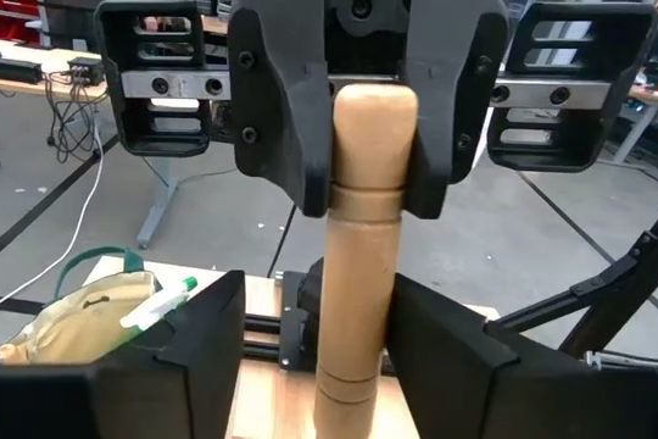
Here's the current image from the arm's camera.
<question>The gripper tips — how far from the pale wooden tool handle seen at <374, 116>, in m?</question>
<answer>0.05</answer>
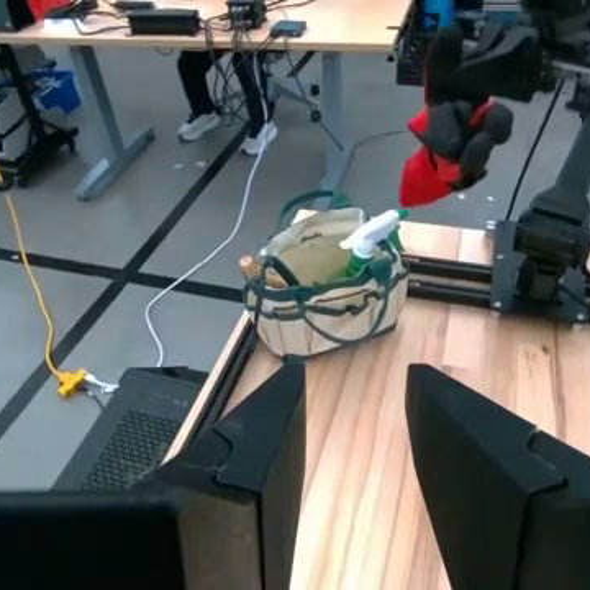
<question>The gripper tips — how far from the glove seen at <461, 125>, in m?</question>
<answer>0.38</answer>
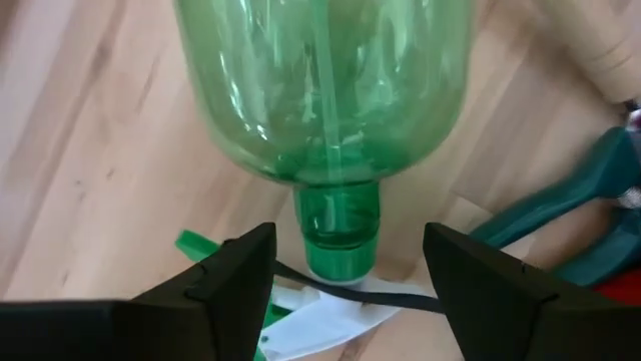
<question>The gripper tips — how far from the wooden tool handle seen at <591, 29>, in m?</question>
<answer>0.12</answer>
